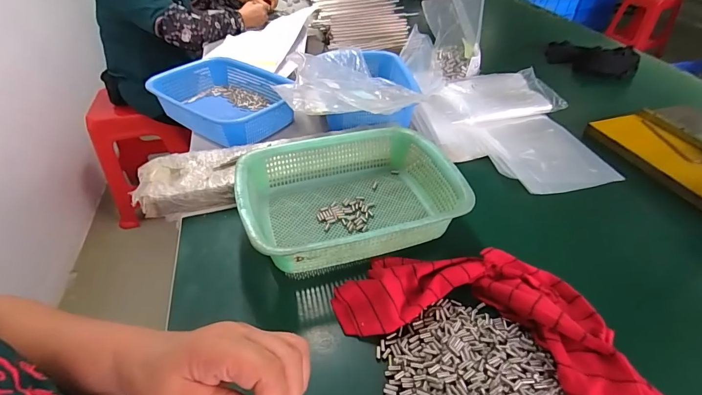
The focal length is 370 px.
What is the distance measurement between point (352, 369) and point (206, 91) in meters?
0.693

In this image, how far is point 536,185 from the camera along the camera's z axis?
622 millimetres

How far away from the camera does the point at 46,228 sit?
1535 mm

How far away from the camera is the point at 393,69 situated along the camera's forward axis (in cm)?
85.4

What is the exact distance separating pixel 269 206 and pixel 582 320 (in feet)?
1.390

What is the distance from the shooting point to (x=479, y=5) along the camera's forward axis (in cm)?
79.5

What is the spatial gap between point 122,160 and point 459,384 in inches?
60.07

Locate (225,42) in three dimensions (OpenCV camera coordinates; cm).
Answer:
(-37.2, -45.9, 109.0)

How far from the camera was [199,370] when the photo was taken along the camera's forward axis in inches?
9.08

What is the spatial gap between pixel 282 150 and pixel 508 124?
0.486 m

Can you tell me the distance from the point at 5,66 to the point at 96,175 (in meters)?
0.496

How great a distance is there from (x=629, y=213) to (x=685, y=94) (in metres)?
0.475

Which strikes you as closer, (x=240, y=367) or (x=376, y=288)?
(x=240, y=367)

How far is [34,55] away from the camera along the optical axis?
144.0cm

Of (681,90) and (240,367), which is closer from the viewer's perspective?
(240,367)

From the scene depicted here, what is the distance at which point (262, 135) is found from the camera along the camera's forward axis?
70.9 centimetres

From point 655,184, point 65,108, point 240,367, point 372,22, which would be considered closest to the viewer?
point 240,367

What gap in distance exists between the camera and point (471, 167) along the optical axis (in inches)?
26.47

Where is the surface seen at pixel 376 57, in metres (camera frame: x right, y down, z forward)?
(0.061, -0.339, 0.893)

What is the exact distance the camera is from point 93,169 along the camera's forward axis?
1633 mm

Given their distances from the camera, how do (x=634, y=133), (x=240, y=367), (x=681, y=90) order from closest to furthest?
(x=240, y=367) → (x=634, y=133) → (x=681, y=90)

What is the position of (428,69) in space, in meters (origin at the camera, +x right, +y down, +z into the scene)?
(0.188, -0.311, 0.888)

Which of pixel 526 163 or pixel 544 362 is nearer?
pixel 544 362
